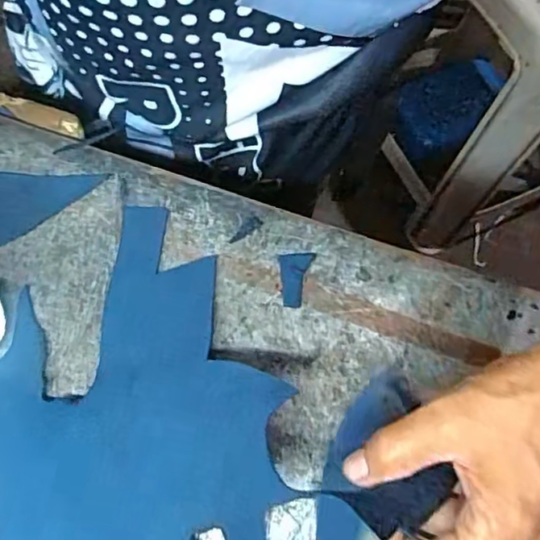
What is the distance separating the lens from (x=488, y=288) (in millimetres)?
432

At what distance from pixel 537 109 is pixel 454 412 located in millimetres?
816

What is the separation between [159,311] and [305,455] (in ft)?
0.435

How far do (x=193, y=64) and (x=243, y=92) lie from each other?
0.147ft

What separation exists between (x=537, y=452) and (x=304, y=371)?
0.166 metres

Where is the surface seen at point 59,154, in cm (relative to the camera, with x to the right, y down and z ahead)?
(-16.1, -8.8, 42.4)

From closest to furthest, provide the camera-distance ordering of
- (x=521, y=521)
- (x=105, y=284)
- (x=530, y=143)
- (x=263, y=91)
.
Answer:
(x=521, y=521)
(x=263, y=91)
(x=105, y=284)
(x=530, y=143)

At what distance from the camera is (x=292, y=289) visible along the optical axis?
1.389 feet

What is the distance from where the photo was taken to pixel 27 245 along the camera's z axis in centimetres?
41.5

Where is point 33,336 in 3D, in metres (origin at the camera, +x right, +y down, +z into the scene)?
(-0.166, 0.045, 0.401)

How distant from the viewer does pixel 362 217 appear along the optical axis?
1389mm

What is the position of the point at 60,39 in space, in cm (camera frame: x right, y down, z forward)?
(-13.3, -14.6, 34.4)

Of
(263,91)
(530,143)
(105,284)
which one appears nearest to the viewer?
(263,91)

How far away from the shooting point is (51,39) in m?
0.350

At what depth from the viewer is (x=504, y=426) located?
0.277 meters

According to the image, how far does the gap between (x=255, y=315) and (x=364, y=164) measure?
1011 millimetres

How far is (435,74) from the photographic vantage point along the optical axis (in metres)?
1.253

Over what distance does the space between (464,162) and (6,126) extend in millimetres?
900

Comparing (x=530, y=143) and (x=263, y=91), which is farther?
(x=530, y=143)

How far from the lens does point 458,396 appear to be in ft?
0.949

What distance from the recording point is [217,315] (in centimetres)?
41.6

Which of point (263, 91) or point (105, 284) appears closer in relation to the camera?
point (263, 91)
